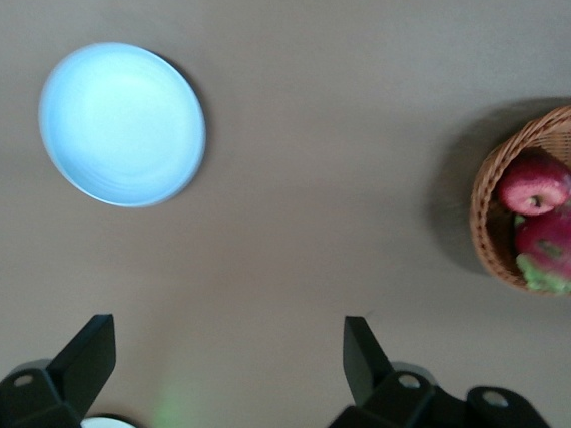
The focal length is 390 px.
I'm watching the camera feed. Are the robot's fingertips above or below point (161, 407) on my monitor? Above.
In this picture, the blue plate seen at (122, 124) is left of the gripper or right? Left.
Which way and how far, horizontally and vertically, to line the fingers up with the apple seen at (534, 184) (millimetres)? Right: 321 mm; up: 47 mm.
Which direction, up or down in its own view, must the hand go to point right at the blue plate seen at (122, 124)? Up.
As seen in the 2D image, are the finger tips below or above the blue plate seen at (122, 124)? Below.
